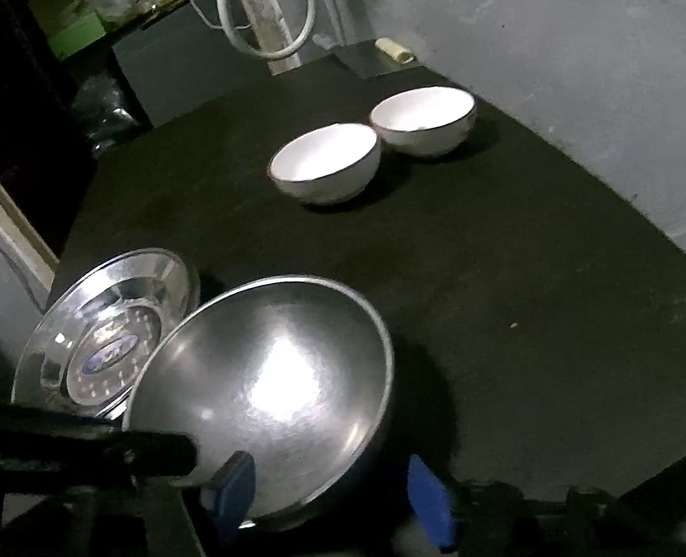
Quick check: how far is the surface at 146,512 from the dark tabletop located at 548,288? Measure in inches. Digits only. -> 9.2
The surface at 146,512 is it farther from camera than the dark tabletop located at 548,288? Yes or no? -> No
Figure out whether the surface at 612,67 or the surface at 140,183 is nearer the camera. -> surface at 612,67
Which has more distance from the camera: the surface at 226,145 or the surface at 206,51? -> surface at 206,51
